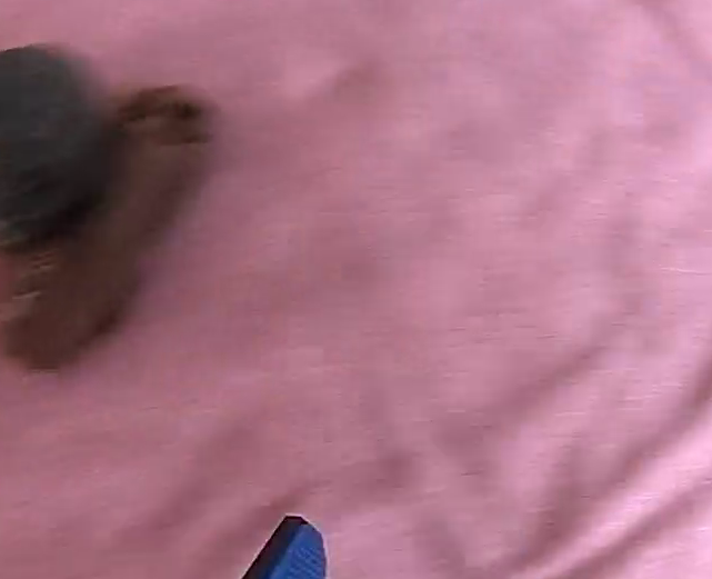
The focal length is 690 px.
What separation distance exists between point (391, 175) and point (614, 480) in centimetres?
12.3

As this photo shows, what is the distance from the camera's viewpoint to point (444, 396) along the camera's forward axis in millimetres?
207

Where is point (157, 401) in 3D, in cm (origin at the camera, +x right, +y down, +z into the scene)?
(-6.3, 3.3, 20.6)

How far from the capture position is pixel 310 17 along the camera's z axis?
0.242m

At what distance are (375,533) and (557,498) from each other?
0.057 metres

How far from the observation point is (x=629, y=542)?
0.629 feet

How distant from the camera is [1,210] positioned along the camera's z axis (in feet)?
0.586

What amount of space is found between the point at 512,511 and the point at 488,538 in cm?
1.1

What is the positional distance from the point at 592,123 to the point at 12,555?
251 mm

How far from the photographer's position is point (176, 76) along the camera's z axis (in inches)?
9.21

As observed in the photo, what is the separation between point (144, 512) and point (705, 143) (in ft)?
0.787

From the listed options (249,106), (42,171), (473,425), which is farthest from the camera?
(249,106)

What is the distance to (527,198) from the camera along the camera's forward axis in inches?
8.89

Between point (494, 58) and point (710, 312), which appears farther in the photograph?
point (494, 58)

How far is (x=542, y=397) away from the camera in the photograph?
0.679 ft

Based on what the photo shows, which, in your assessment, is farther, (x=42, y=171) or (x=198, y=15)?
(x=198, y=15)

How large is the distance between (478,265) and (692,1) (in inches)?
6.35

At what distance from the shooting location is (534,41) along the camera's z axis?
0.243 meters

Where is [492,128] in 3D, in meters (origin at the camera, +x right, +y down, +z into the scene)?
(0.046, -0.057, 0.232)

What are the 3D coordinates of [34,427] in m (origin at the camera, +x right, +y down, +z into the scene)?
(-0.107, 0.041, 0.203)

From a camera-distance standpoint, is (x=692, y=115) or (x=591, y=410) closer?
(x=591, y=410)

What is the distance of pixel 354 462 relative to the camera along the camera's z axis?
20.2 centimetres

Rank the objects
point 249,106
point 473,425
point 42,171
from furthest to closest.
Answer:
1. point 249,106
2. point 473,425
3. point 42,171
